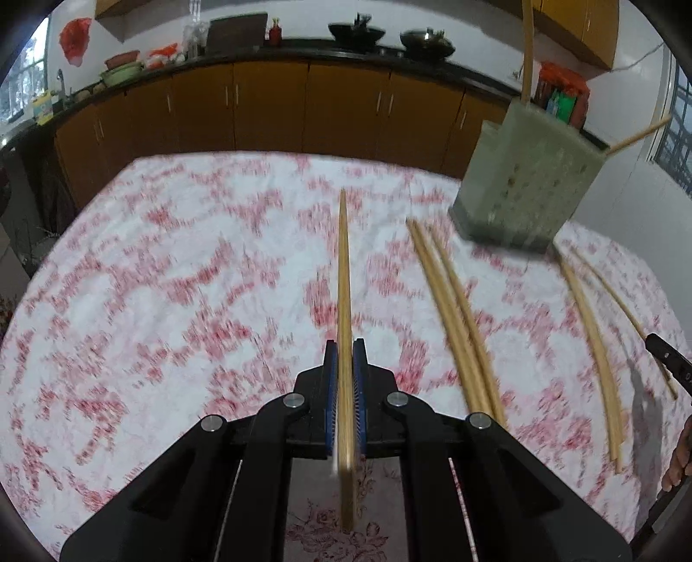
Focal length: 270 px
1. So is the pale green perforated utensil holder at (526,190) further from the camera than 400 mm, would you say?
no
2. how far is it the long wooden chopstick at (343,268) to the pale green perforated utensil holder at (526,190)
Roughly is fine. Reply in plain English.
approx 184 mm
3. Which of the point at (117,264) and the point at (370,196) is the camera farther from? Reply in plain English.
The point at (370,196) sits farther back.
